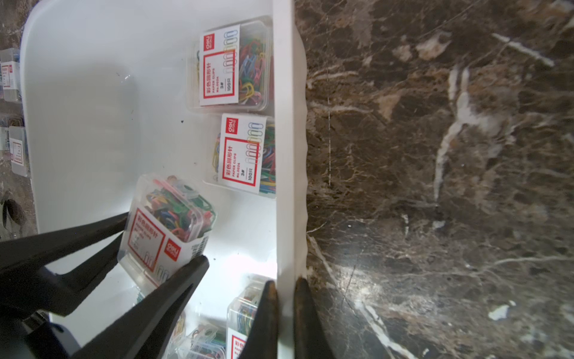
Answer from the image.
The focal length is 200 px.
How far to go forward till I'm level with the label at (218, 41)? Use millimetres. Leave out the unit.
101
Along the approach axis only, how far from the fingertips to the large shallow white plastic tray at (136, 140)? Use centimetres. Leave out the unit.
14.7
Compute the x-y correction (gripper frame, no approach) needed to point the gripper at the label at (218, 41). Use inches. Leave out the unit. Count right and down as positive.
-1.9, -4.1
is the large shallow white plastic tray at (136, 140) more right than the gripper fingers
no
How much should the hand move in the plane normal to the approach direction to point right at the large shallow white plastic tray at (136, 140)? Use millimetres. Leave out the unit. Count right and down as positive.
-163, -26
